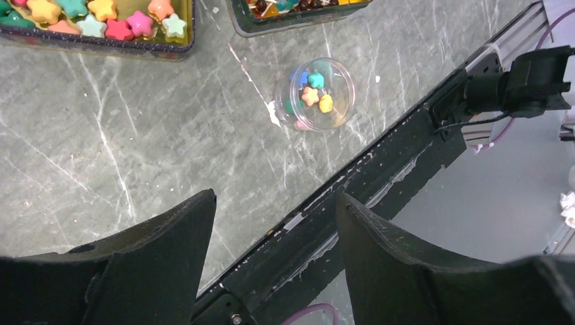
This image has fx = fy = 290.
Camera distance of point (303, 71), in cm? 36.0
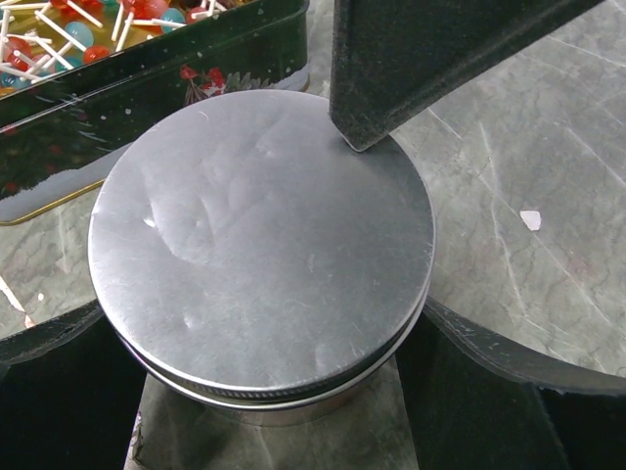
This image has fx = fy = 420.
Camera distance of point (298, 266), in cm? 9.4
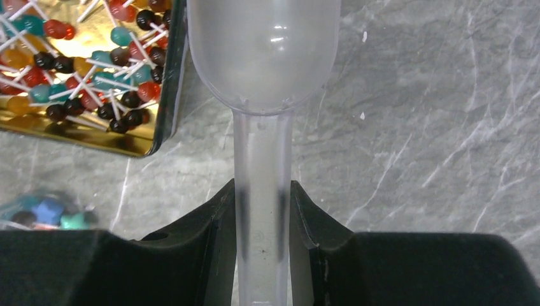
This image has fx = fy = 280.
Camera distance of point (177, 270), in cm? 5.0
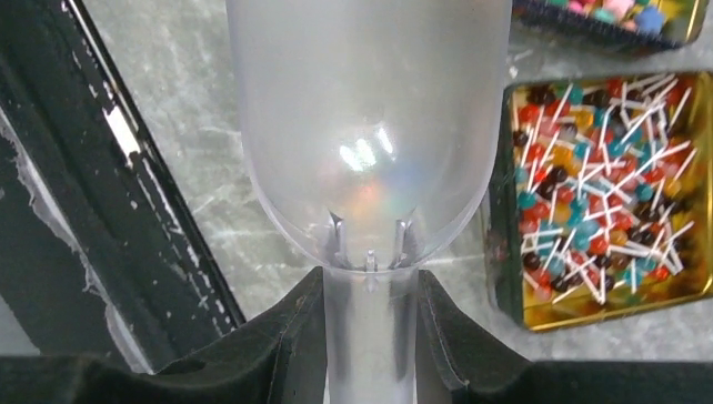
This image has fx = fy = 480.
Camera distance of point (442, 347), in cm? 8.3
